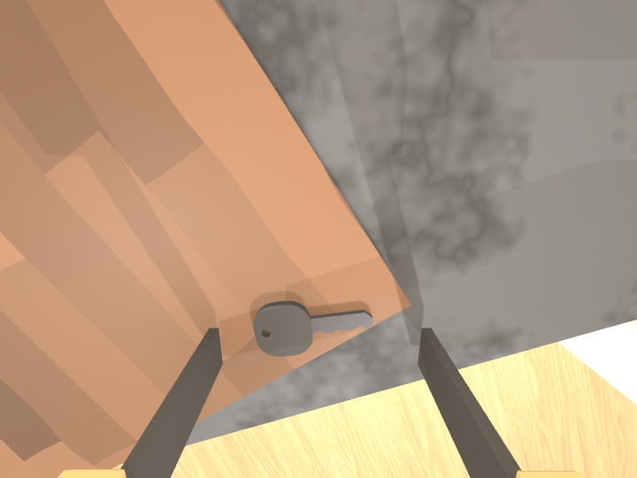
how far point (395, 411) from the key at pixel (299, 327)
[a] 42.5 inches
[b] 180.6 inches
[c] 87.6 inches
[a]

Camera distance of the key at pixel (299, 327)?
[a] 5.1 inches
[b] 2.8 inches
[a]

Which one is more in the foreground, point (66, 264) or point (395, 411)?
[a] point (66, 264)
[b] point (395, 411)
[a]

Looking at this photo, what's the depth of point (379, 453)?
[a] 4.0 inches
[b] 41.9 inches
[c] 8.8 inches
[d] 19.2 inches
[b]

What's the z-distance of point (360, 211) from the camera?
[a] 9.9 inches
[b] 43.8 inches
[c] 4.7 inches
[d] 20.9 inches
[c]

Quick one: depth of point (80, 138)?
[a] 4.4 inches
[b] 3.0 inches
[a]

